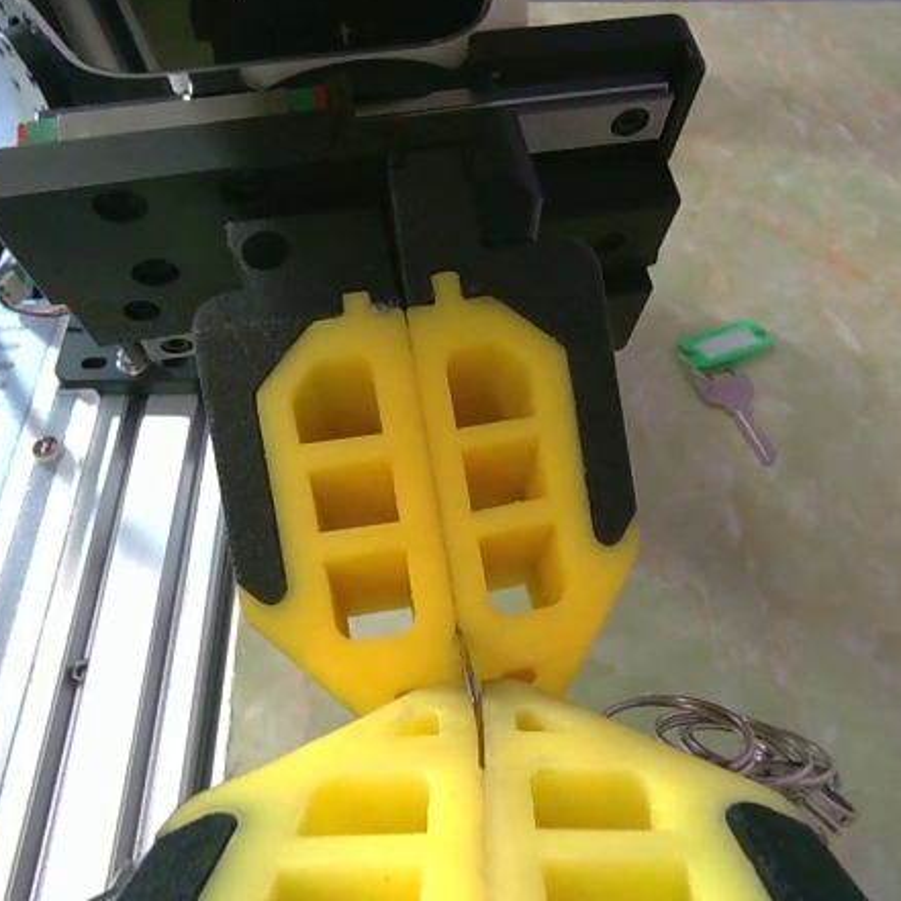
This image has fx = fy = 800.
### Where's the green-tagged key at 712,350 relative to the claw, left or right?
right

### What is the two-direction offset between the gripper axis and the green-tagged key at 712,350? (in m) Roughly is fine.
right: 0.11 metres; down: 0.05 metres

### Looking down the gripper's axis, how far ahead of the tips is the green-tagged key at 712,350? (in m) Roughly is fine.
about 0.27 metres

